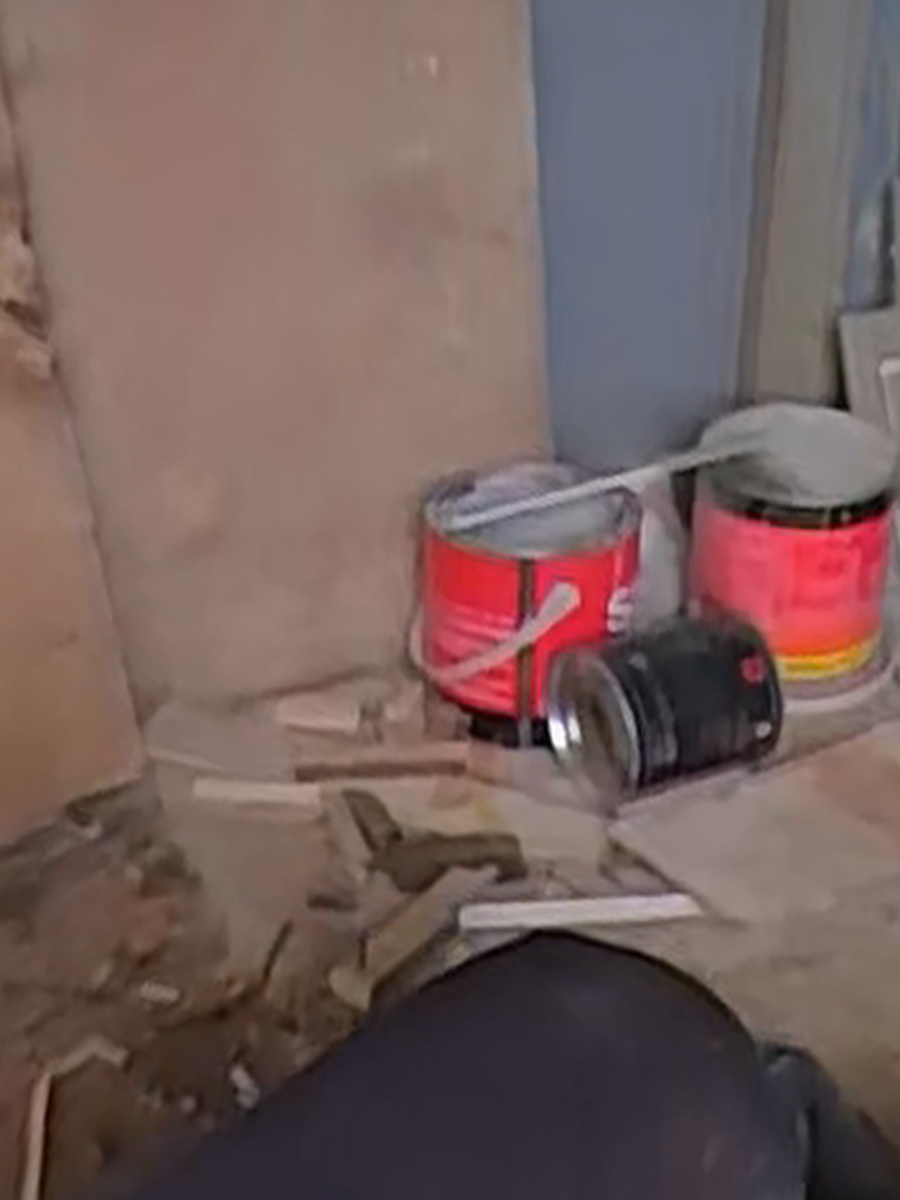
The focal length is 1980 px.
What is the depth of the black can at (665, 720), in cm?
135.2
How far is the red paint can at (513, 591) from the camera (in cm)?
143.2
